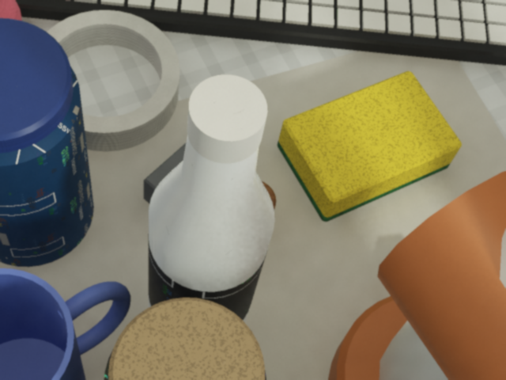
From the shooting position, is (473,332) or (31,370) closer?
(473,332)

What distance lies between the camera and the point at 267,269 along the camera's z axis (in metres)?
0.55

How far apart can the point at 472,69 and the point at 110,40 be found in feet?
0.88

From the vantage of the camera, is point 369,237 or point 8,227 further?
point 369,237

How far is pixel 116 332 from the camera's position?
519 millimetres

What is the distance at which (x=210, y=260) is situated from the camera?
389 millimetres

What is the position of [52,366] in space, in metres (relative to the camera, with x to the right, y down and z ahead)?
(-0.117, 0.103, 0.501)

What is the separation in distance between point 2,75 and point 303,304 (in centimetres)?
23.4

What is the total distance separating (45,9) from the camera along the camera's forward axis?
2.001 feet

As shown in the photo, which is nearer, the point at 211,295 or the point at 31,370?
the point at 211,295

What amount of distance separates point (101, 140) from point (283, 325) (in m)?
0.17

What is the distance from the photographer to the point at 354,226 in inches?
22.44

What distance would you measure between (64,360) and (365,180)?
0.23 meters

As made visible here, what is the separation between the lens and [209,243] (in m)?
0.38

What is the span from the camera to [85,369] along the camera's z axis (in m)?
0.51

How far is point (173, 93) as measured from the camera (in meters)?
0.57

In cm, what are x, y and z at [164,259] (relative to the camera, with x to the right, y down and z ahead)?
(-4.2, 3.2, 40.4)

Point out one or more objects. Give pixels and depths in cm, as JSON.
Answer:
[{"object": "sponge", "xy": [367, 145], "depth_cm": 56.3}]
